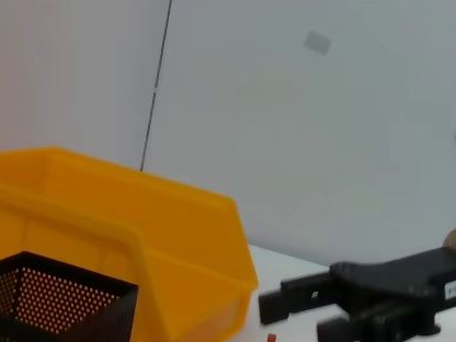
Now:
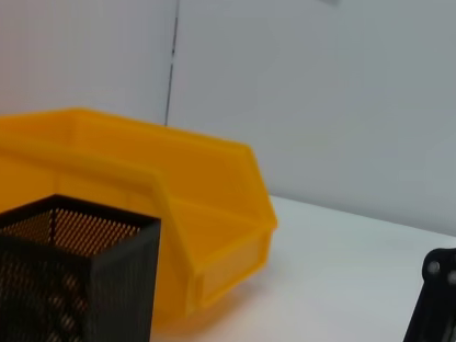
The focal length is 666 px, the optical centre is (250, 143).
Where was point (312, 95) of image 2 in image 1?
[297, 143]
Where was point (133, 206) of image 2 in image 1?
[107, 264]
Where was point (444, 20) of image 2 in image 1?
[434, 75]
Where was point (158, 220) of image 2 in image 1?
[135, 288]
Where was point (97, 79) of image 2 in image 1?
[75, 116]
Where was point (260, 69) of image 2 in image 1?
[244, 113]
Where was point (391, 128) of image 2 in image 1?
[376, 181]
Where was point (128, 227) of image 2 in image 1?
[101, 293]
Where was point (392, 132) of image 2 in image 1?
[377, 185]
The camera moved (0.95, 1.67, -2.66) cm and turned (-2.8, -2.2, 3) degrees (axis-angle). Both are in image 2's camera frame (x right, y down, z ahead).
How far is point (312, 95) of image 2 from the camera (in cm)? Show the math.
Match in image 1: (297, 143)
Lens distortion: small
With the camera's turn undone = (297, 143) rotated by (2.8, 2.2, -3) degrees = (322, 107)
Shift in y = 107 - 95 = 12 px
Pixels from centre = 107 - 143 = -36 px
Depth = (focal length * move down - pixels from centre * move ahead) / shift = (666 * 1.67 - (-36) * (-2.66)) / 12 = (1112.22 - 95.76) / 12 = 1016.46 / 12 = 84.7 cm
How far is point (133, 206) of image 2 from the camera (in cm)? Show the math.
Match in image 1: (107, 264)
Lens distortion: small
With the camera's turn undone = (107, 264) rotated by (2.8, 2.2, -3) degrees = (140, 236)
Shift in y = 236 - 206 = 30 px
Pixels from centre = 236 - 143 = 93 px
Depth = (focal length * move down - pixels from centre * move ahead) / shift = (666 * 1.67 - 93 * (-2.66)) / 30 = (1112.22 - (-247.38)) / 30 = 1359.6 / 30 = 45.3 cm
